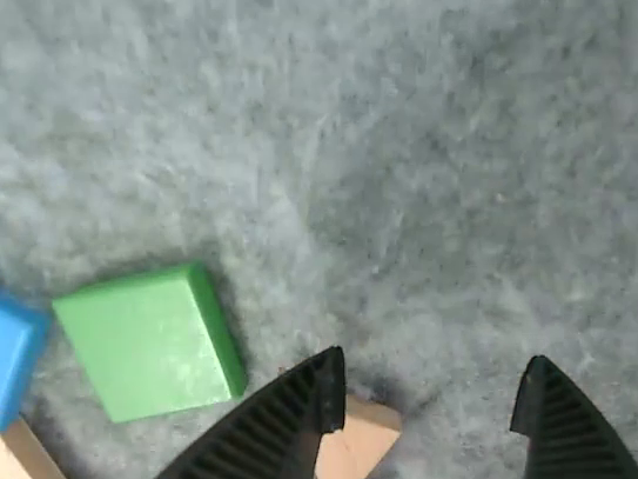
What horizontal direction, left or right, takes the green square to the small tan triangle in this picture? Right.
In the image, going from the green square to the small tan triangle, is the direction up or down? Down.
At a 50 mm opening, is the green square narrow enough for the gripper fingers? Write 1 for yes and 0 for no. 1
